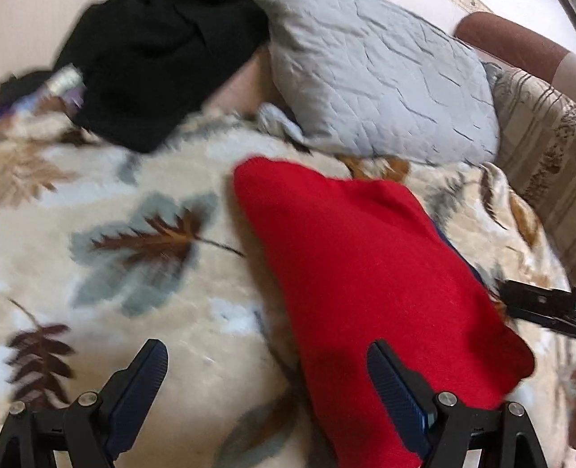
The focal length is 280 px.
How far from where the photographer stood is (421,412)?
6.2cm

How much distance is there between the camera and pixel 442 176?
0.398 metres

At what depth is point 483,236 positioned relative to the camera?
0.346m

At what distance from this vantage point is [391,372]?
0.085 m

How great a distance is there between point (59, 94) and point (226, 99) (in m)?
0.324

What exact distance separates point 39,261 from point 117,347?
0.120 m

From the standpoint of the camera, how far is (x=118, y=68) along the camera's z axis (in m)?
0.302

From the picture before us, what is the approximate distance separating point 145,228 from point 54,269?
0.093 metres

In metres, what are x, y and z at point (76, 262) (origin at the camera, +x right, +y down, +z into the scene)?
(-0.178, 0.019, 0.181)

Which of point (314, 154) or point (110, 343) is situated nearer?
point (110, 343)

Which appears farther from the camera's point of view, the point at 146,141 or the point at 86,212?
the point at 146,141

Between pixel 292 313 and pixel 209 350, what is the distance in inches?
2.40

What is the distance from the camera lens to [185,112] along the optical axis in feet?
1.210

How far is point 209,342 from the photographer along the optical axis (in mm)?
168

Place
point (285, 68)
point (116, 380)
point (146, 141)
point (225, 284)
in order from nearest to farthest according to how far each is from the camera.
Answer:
point (116, 380)
point (225, 284)
point (146, 141)
point (285, 68)

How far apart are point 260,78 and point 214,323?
0.408m

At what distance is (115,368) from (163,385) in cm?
3.5

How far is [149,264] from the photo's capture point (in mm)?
200

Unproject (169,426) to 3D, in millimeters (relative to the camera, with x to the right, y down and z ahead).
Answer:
(-69, 112, 121)

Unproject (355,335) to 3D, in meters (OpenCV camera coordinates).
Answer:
(0.037, 0.054, 0.138)

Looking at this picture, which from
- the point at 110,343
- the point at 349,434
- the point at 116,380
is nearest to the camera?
the point at 116,380

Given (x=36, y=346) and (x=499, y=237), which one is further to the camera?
(x=499, y=237)

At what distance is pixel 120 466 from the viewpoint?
0.302 feet
